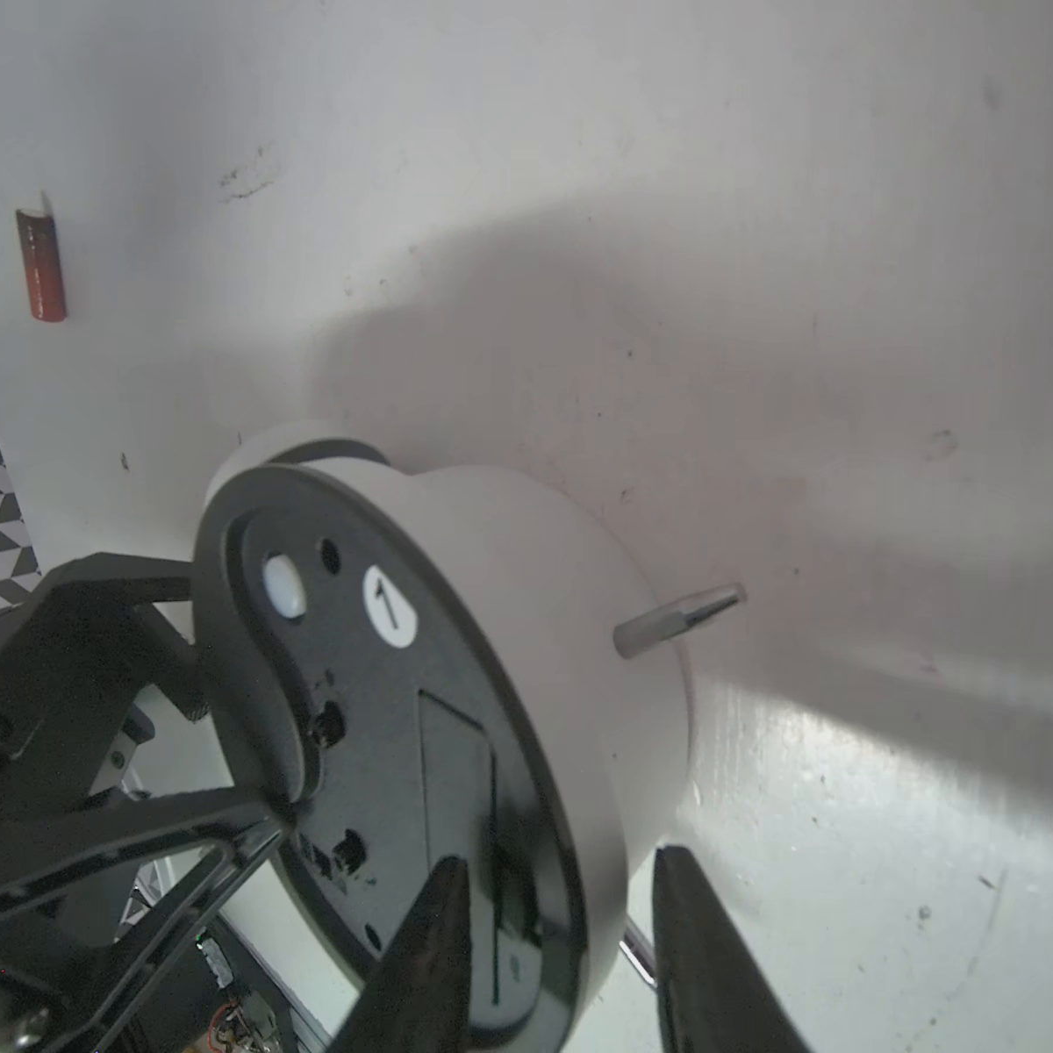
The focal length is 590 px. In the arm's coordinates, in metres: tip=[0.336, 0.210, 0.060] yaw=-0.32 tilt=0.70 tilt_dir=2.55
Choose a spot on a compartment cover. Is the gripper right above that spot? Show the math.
Compartment cover: pixel (457, 794)
Spot straight below the gripper: (525, 885)
Offset right in the picture ~ -0.011 m
Offset up in the picture ~ 0.013 m
Picture right, in the arm's axes = (cos(yaw), sin(yaw)) = (cos(-0.32), sin(-0.32)) = (0.949, -0.315)
Picture up, in the arm's axes = (-sin(yaw), cos(yaw)) = (0.315, 0.949)
Move = offset right * picture right + offset up * picture up = -0.011 * (0.949, -0.315) + 0.013 * (0.315, 0.949) = (-0.006, 0.016) m
Goal = tip + move = (0.336, 0.210) + (-0.006, 0.016) = (0.330, 0.226) m
Length of the move = sqrt((-0.006)**2 + 0.016**2) = 0.017 m
Lined up (within 0.02 m)? 0.017 < 0.02, so yes
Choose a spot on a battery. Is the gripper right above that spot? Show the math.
Battery: pixel (40, 265)
Spot straight below the gripper: (525, 885)
Offset right in the picture ~ -0.342 m
Offset up in the picture ~ 0.117 m
Picture right, in the arm's axes = (cos(yaw), sin(yaw)) = (cos(-0.32), sin(-0.32)) = (0.949, -0.315)
Picture up, in the arm's axes = (-sin(yaw), cos(yaw)) = (0.315, 0.949)
Move = offset right * picture right + offset up * picture up = -0.342 * (0.949, -0.315) + 0.117 * (0.315, 0.949) = (-0.288, 0.219) m
Goal = tip + move = (0.336, 0.210) + (-0.288, 0.219) = (0.048, 0.429) m
Length of the move = sqrt((-0.288)**2 + 0.219**2) = 0.362 m
Lined up (within 0.02 m)? 0.362 >= 0.02, so no
